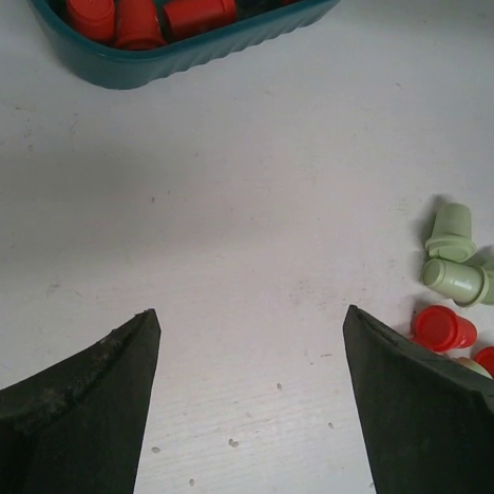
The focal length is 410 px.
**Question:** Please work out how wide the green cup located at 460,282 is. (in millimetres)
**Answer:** 27 millimeters.

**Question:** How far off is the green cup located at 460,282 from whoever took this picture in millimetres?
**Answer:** 326 millimeters.

